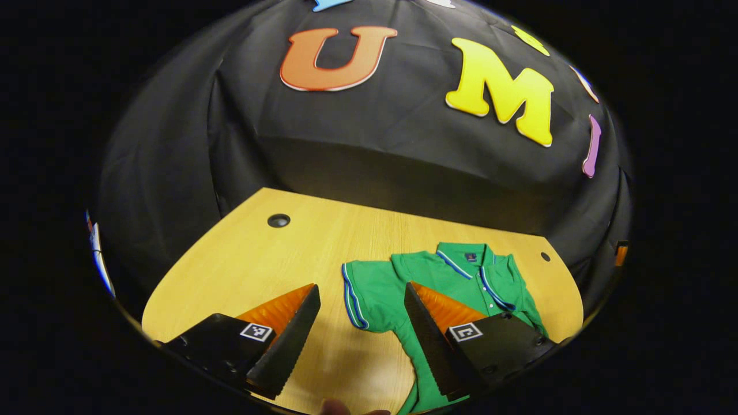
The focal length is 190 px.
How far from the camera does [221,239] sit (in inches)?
10.91

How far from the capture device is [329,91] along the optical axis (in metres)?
0.334

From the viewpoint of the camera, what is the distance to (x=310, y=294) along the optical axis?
0.393 feet

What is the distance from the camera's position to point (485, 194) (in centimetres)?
43.1

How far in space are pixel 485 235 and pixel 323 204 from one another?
479 mm

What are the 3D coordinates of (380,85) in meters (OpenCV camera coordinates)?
(0.029, -0.310, 0.319)

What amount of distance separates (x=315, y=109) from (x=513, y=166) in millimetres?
533

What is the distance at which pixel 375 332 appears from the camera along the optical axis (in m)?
0.192

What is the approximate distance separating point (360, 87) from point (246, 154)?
0.384 m

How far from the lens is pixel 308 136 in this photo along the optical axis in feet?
1.314

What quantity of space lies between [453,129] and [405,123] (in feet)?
0.370

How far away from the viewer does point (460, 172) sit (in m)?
0.406

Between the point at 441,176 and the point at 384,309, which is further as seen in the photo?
the point at 441,176

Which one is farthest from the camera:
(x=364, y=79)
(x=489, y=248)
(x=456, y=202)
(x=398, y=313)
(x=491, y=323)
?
(x=456, y=202)

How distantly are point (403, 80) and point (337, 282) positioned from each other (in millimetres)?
471

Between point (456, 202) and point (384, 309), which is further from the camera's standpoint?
point (456, 202)

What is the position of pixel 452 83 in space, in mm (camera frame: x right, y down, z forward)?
(193, -326, 288)

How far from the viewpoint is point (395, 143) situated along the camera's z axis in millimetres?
391

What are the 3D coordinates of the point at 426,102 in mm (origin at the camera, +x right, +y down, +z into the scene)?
(129, -268, 328)

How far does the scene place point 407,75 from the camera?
0.296m

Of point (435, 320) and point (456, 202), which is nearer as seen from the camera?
point (435, 320)

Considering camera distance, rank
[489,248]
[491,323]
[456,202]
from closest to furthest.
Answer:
1. [491,323]
2. [489,248]
3. [456,202]

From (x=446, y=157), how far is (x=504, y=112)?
0.222 m
